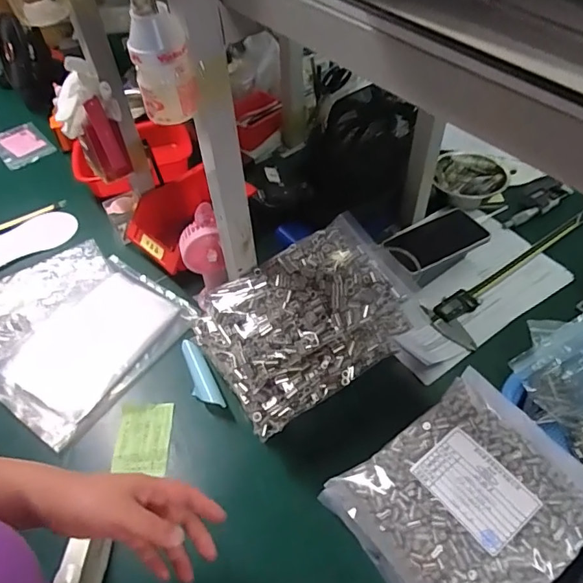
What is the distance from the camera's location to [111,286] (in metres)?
0.77

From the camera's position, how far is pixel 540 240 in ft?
2.64

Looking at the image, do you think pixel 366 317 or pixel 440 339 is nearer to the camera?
pixel 366 317

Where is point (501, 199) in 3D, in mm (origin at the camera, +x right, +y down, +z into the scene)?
(359, -157, 848)

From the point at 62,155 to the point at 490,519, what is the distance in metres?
1.11

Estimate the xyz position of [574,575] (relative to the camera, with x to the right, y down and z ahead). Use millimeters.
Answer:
(269, 270, 474)

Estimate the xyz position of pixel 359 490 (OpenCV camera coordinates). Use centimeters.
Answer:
(6.9, 20.1, 49.7)

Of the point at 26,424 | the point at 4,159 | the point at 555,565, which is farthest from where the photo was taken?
the point at 4,159

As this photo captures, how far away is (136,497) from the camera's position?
1.329 feet

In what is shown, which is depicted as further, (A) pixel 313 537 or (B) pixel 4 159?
(B) pixel 4 159

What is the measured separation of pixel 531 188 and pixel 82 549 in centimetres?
84.5

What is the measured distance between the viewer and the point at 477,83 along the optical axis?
0.797 feet

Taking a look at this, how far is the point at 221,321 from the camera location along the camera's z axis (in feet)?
1.89

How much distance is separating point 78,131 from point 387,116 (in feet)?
1.57

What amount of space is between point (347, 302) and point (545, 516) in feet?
0.91

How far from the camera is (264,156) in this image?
99.8 cm

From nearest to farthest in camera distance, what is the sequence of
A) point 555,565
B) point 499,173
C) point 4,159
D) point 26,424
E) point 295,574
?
point 555,565
point 295,574
point 26,424
point 499,173
point 4,159

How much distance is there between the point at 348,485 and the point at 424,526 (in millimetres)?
83

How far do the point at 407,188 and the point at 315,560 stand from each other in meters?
0.53

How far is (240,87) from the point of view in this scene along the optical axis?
111.9 centimetres

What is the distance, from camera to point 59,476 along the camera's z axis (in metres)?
0.40

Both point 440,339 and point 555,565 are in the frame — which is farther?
point 440,339

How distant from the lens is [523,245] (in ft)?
2.62
